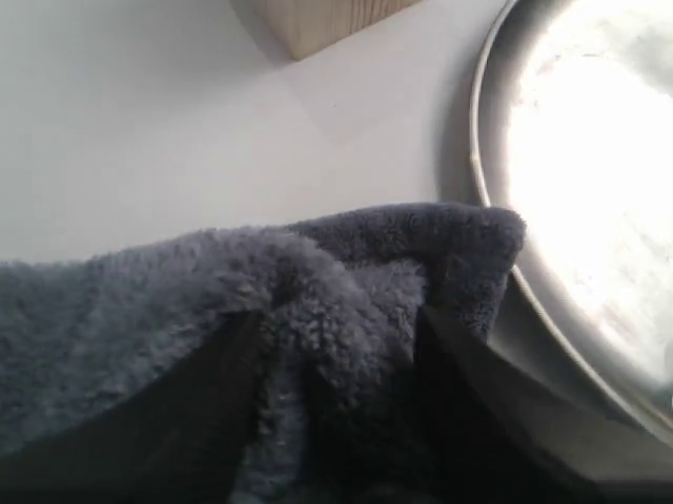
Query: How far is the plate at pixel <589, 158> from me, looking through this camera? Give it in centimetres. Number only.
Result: 21.5
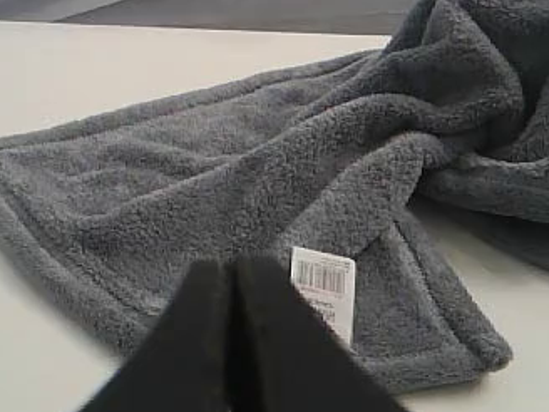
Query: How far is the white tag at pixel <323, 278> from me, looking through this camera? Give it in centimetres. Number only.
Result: 41.0
